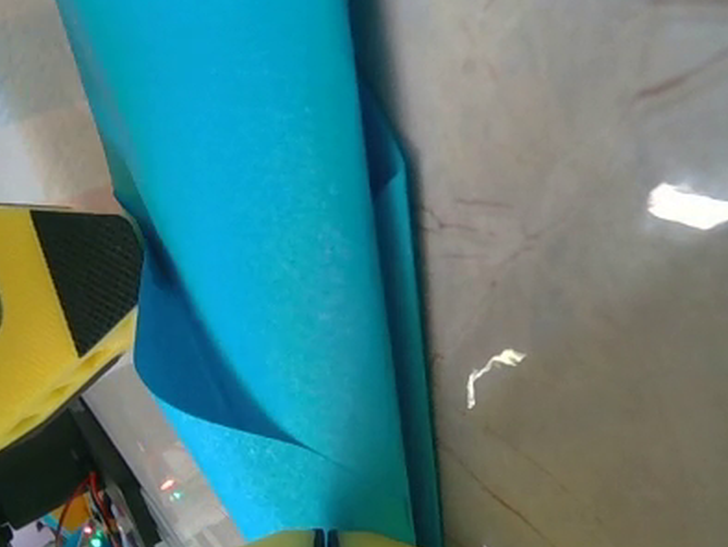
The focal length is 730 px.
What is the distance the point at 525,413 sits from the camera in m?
0.064

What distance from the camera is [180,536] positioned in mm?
315

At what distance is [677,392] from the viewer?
0.160 feet

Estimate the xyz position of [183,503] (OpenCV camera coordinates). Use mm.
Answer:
(-66, 84, 259)

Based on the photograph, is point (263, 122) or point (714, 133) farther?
point (263, 122)

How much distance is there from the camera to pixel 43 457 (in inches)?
16.47

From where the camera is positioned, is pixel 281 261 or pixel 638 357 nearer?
pixel 638 357

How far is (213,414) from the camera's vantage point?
0.332 ft

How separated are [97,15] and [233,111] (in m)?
0.038

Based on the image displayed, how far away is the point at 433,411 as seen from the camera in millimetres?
77

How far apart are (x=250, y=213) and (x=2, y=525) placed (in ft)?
1.362

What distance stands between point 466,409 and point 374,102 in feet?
0.101

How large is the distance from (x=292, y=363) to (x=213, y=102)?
0.030m

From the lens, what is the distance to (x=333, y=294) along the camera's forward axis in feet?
0.232

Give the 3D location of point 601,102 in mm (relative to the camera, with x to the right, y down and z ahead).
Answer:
(14, -10, 44)

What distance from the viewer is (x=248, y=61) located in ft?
0.213

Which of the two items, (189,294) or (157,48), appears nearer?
(157,48)

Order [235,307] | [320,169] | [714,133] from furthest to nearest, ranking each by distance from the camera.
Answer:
[235,307], [320,169], [714,133]

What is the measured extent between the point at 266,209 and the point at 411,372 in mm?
22

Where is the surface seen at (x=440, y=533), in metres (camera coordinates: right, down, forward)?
(0.009, 0.031, 0.086)

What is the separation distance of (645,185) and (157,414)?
0.207 meters

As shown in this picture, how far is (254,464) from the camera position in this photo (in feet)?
0.334

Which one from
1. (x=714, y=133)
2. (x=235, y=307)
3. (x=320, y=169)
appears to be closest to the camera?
(x=714, y=133)
